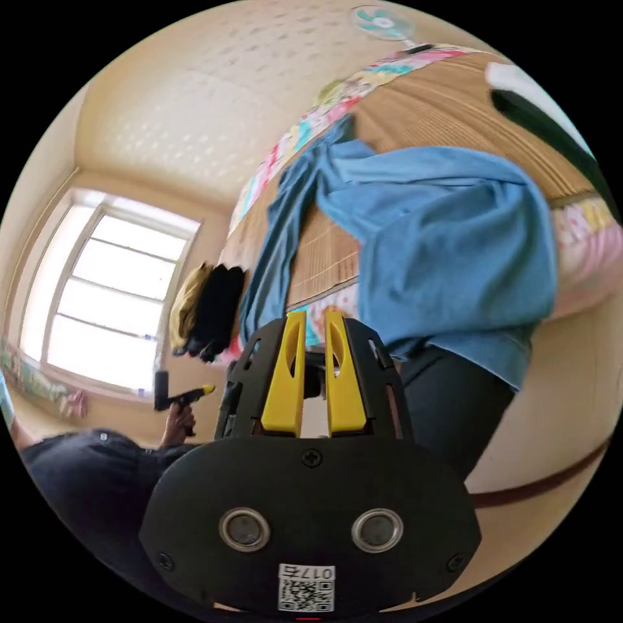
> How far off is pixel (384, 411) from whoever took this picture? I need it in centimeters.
approx. 6.2 centimeters
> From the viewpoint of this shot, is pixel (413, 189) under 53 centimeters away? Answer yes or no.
yes
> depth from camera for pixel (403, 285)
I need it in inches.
approx. 8.2 inches
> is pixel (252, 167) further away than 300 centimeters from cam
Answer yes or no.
no
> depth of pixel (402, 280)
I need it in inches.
approx. 8.2 inches
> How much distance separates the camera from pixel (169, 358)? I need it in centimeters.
approx. 137.0 centimeters
